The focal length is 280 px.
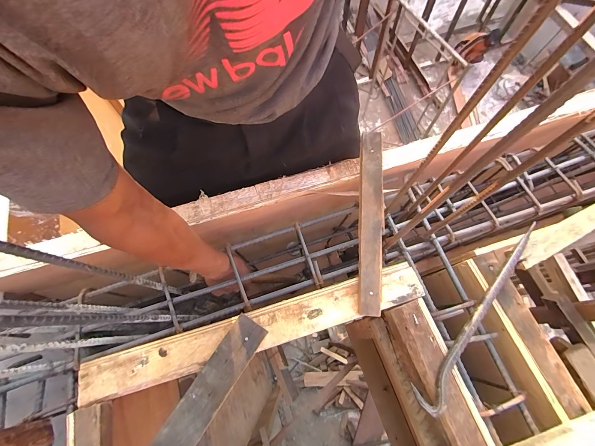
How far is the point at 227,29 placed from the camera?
0.761 ft

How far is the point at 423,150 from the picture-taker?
1.836 ft

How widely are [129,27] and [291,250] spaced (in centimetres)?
61.7

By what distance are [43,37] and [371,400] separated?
6.333 ft

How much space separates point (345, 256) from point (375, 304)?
0.464 meters

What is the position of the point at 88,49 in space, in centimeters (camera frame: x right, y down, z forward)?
(-13.3, -11.0, 17.6)

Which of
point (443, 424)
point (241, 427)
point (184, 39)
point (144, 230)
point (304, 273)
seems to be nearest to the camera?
point (184, 39)

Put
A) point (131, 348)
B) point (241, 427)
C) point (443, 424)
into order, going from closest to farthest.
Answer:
point (443, 424) < point (131, 348) < point (241, 427)

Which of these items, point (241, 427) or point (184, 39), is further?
point (241, 427)

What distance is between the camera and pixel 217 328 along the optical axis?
483mm

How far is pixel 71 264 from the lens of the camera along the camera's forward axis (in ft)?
1.088

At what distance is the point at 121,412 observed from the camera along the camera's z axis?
0.522m

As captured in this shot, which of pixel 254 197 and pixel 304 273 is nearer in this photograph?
pixel 254 197

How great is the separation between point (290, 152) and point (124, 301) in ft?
1.756

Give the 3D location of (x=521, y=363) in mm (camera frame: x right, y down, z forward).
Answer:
(376, 236, 463)

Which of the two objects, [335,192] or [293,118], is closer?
[293,118]

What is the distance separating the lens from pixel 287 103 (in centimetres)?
36.3

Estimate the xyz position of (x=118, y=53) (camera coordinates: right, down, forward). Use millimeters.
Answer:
(-117, -111, 181)

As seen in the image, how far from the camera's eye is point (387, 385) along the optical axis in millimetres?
831

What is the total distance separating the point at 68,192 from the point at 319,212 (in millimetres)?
537

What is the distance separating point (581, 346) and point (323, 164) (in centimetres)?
93.2

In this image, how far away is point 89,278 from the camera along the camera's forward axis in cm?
68.9

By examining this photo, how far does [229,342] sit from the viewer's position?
453 millimetres
